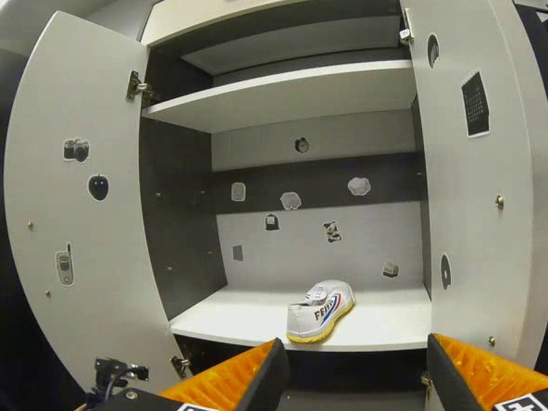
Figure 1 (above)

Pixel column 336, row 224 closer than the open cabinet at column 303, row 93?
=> no
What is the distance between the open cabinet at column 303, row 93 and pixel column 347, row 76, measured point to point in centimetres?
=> about 9.6 centimeters
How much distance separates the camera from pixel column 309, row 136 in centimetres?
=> about 62.8 centimeters
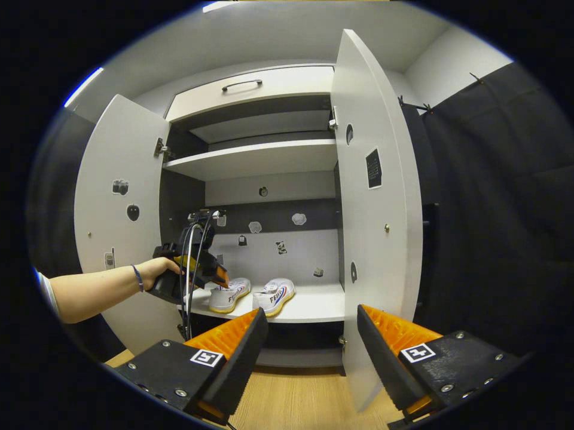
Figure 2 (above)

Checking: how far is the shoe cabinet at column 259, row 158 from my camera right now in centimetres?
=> about 47.4 centimeters
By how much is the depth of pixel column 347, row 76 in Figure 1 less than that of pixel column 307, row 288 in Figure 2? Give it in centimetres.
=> 17.7 centimeters
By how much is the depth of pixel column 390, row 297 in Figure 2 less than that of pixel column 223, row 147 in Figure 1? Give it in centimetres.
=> 56.2 centimeters
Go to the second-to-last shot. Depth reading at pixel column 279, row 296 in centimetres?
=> about 60.0 centimeters
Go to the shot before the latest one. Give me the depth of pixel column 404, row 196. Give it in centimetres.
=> about 57.0 centimeters
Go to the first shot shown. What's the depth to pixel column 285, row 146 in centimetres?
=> about 64.7 centimeters
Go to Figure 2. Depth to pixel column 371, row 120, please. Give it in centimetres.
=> about 16.3 centimeters
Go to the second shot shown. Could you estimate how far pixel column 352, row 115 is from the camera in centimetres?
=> about 22.8 centimeters
